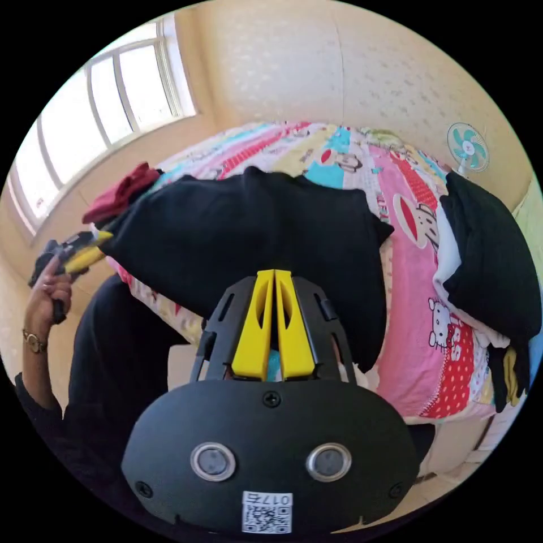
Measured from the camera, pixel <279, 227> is 23.8 cm away.
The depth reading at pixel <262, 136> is 81.4 cm.
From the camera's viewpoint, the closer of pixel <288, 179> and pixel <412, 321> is pixel <412, 321>.
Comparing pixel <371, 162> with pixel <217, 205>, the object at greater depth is pixel <371, 162>.
